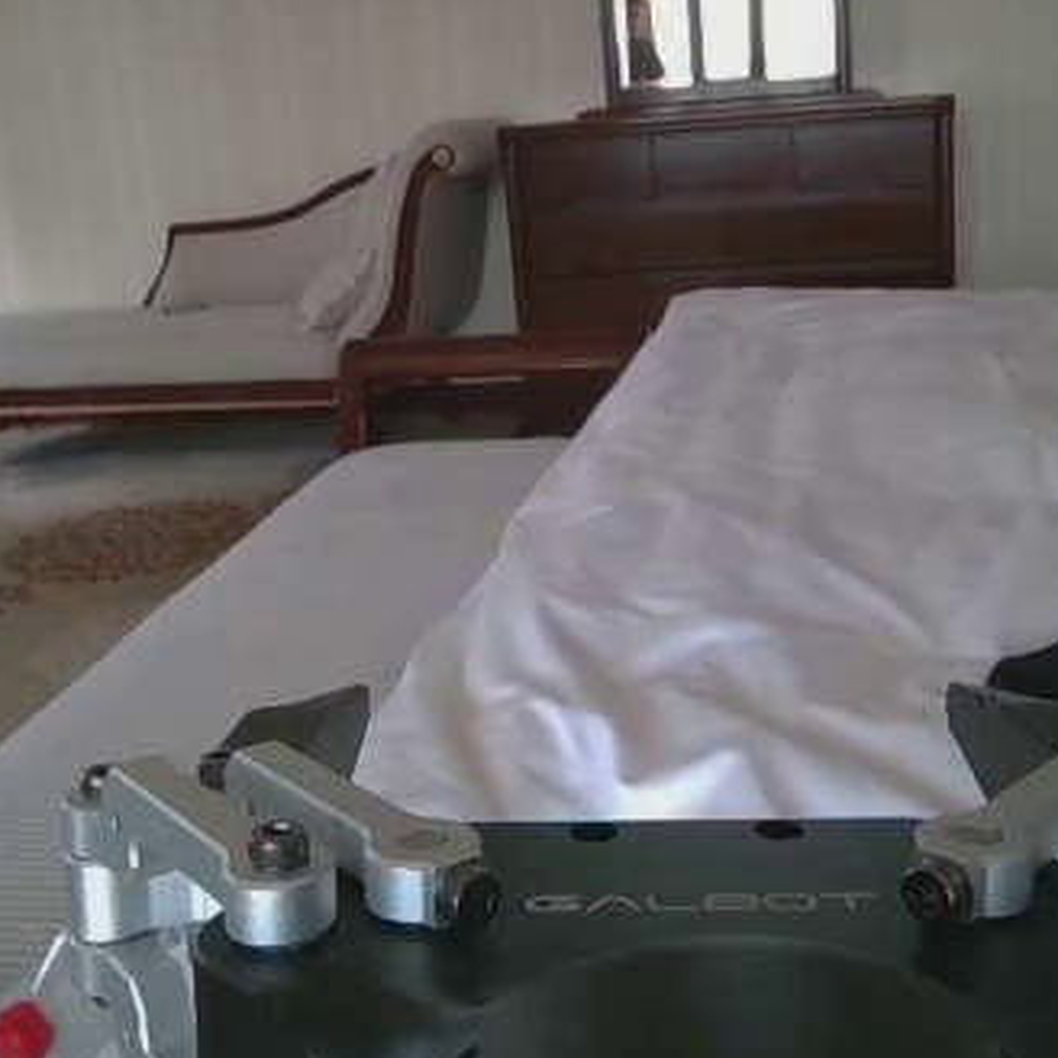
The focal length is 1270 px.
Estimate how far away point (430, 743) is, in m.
0.61
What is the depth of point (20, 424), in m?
4.12
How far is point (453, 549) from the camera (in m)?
1.41
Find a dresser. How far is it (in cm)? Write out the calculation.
Pixel: (633, 208)
Edges: (510, 231), (953, 196)
Size in pixels = sqrt((953 - 510)^2 + (231 - 196)^2) = 444 px
Physical size: about 114.1 cm
Distance from the camera = focal length * physical size / size in pixels = 1270 * 114.1 / 444 = 326.4 cm
